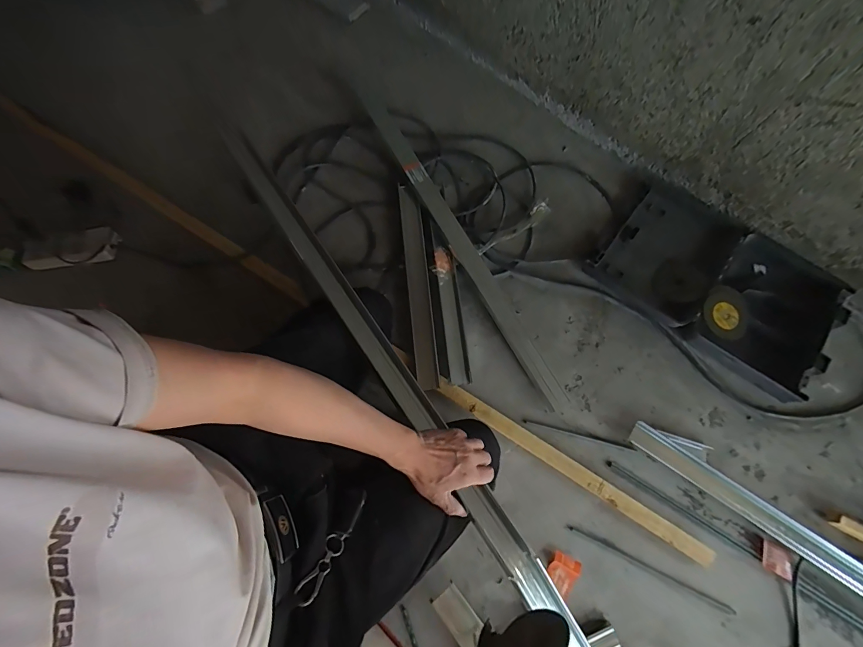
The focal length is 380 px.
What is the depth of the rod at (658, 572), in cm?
71.2
